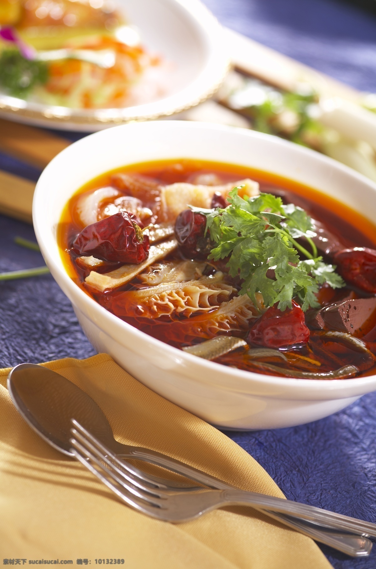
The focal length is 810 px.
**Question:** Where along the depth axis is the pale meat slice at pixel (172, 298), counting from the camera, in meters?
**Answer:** 0.428 m

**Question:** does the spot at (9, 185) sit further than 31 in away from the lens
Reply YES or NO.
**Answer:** NO

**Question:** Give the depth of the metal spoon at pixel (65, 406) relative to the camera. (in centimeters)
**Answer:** 39.7 cm

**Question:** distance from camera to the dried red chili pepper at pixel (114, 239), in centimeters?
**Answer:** 42.8 cm

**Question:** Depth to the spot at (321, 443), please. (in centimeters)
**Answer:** 44.7 cm

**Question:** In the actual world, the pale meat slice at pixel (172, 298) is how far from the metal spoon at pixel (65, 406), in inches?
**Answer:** 3.2 in

